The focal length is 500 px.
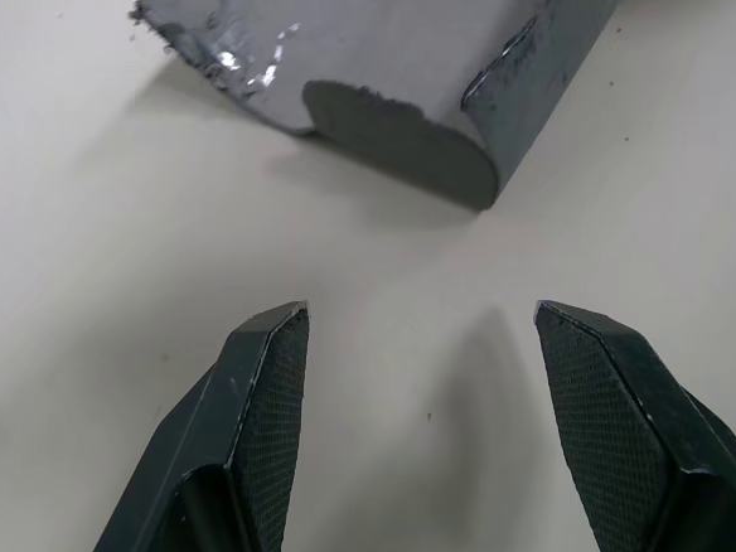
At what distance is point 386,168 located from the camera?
146 mm

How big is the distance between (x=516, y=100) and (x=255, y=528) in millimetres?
100

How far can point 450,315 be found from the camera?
122 mm

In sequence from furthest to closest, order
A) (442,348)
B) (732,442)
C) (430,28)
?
(430,28) > (442,348) > (732,442)

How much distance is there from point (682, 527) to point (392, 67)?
0.138 meters

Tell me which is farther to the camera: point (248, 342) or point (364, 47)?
point (364, 47)

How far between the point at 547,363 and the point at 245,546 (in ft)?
0.219

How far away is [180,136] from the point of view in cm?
17.3

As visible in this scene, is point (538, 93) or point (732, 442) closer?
point (732, 442)

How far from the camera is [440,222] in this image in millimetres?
134

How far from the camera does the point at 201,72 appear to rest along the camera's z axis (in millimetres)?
160

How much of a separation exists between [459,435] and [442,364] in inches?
0.64

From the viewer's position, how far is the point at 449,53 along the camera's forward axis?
151 mm

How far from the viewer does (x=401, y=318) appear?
124 millimetres

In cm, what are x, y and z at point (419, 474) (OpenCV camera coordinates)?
(1.1, 4.3, 10.7)

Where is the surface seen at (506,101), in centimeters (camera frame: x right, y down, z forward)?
(3.0, -3.9, 10.8)

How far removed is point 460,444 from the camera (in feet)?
0.355

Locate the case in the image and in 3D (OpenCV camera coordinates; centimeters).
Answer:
(390, 58), at (0.7, -6.9, 15.5)
